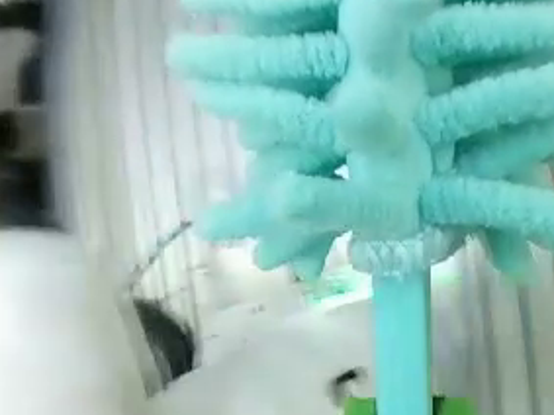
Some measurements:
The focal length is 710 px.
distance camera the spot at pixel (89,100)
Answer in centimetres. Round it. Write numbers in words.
Seventy centimetres

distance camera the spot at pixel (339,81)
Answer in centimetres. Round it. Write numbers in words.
Ten centimetres

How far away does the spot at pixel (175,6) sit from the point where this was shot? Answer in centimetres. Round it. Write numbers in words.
Sixty-five centimetres

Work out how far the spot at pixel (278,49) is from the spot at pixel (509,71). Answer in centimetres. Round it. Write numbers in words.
Four centimetres

